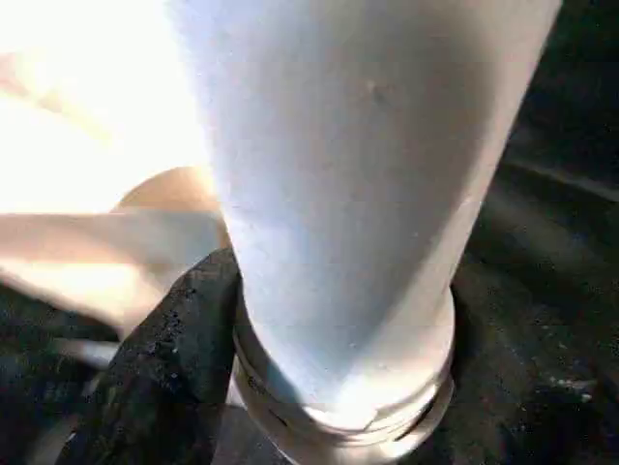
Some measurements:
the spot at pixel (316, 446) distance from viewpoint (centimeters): 8.5
